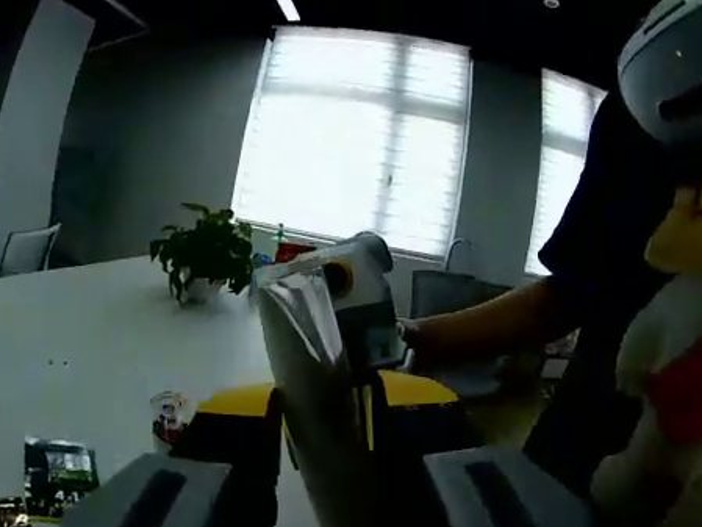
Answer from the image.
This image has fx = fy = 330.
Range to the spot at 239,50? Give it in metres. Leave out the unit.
2.40
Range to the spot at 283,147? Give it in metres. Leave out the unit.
2.54
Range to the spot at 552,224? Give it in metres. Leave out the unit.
2.40
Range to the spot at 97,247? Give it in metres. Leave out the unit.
2.71
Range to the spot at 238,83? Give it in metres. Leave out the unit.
2.44
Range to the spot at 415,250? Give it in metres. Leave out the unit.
2.56
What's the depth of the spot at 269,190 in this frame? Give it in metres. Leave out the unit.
2.59
